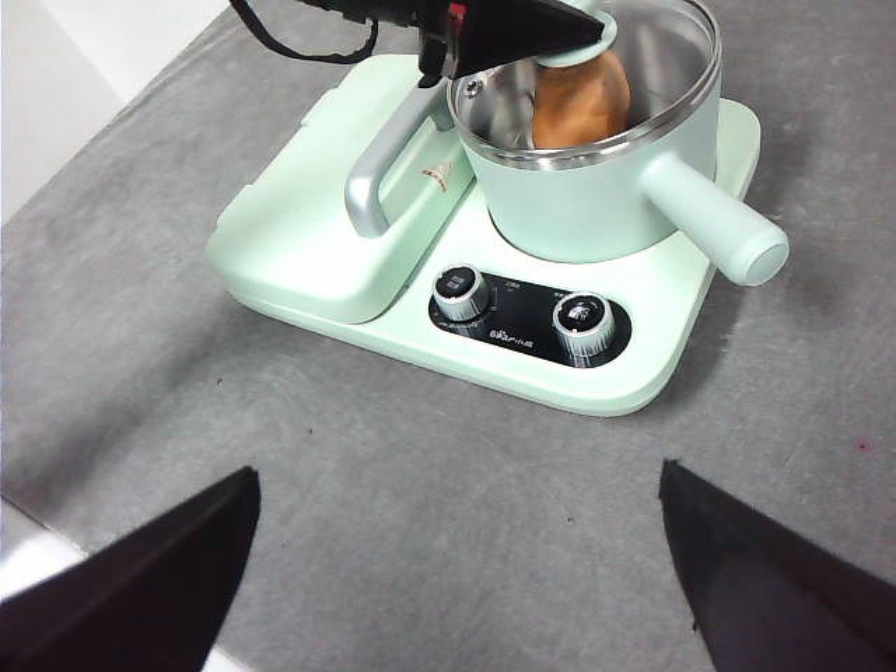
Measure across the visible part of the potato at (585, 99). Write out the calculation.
Actual size ≈ 6.1 cm
Edges: (533, 114), (629, 88)
Size in the image = √((629 − 533)² + (114 − 88)²) = 99 px
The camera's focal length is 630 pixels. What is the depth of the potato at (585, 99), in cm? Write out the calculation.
Depth = focal length × actual size / size in the image = 630 × 6.1 / 99 = 38.8 cm
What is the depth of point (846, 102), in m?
0.48
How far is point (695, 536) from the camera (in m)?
0.11
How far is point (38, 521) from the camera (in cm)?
48.4
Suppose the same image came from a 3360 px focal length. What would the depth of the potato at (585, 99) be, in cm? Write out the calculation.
Depth = focal length × actual size / size in the image = 3360 × 6.1 / 99 = 207.0 cm
